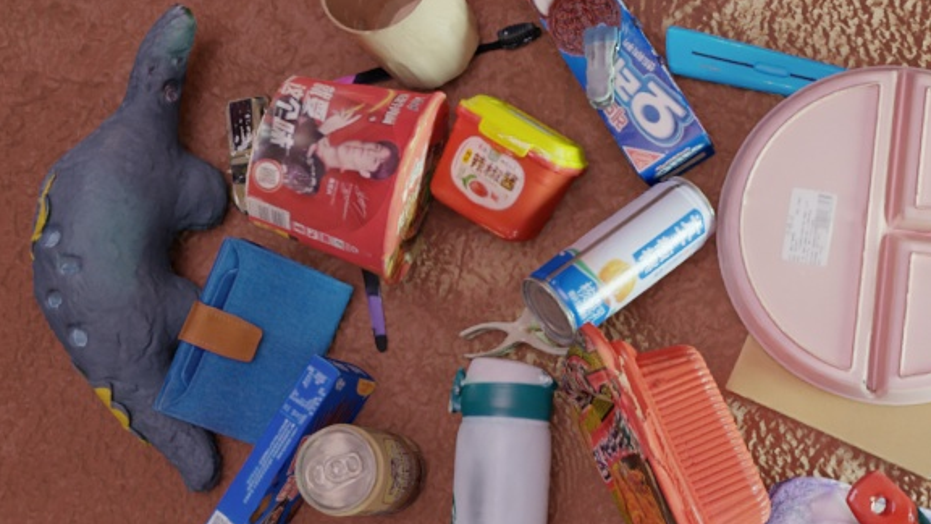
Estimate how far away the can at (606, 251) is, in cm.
99.1
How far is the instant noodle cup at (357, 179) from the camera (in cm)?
102.2
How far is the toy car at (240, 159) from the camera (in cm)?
110.2
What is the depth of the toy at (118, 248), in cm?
107.7
